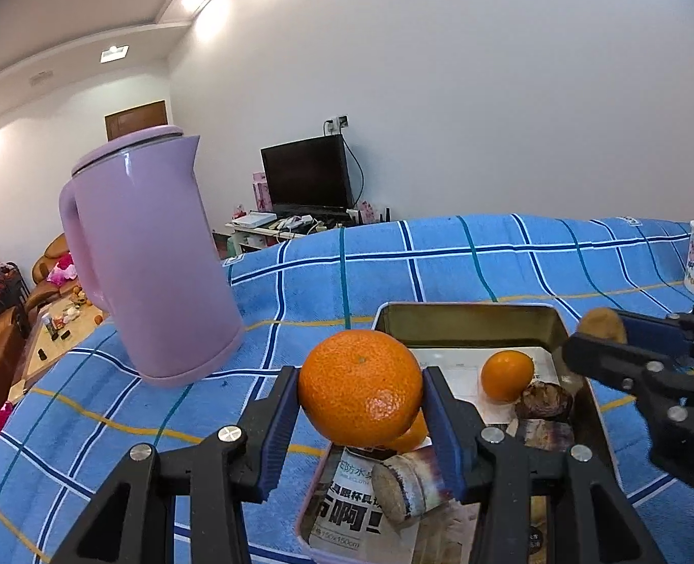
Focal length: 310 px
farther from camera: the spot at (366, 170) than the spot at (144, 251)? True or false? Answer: true
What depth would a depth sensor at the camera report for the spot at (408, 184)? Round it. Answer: approximately 5 ft
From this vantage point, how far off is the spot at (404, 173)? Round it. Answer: approximately 5 ft
